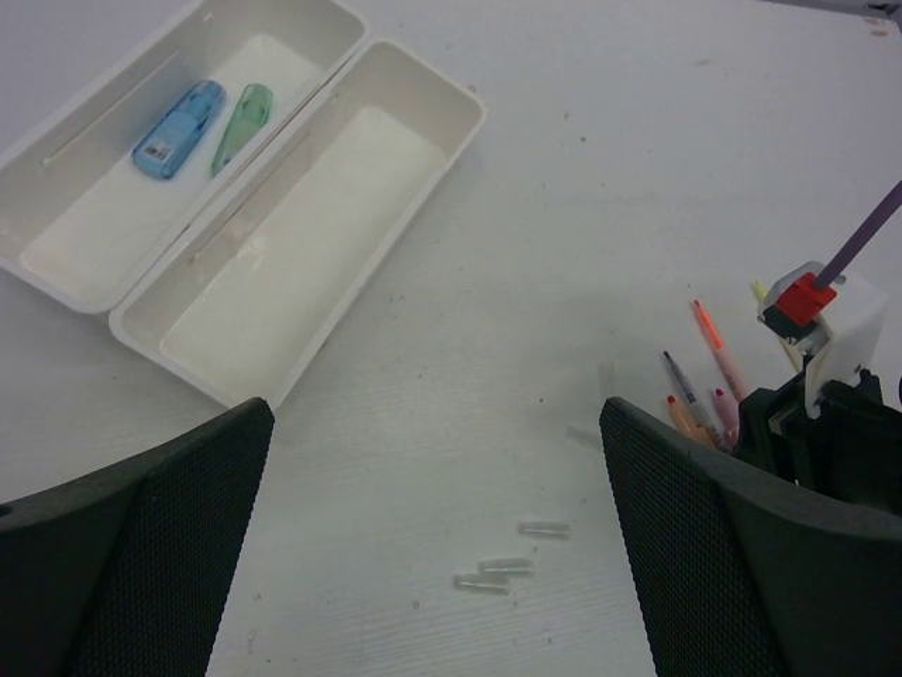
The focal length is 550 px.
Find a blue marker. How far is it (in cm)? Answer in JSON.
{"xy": [171, 141], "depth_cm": 35.9}
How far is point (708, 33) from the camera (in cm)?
59.5
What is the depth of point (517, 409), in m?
0.393
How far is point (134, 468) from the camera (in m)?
0.095
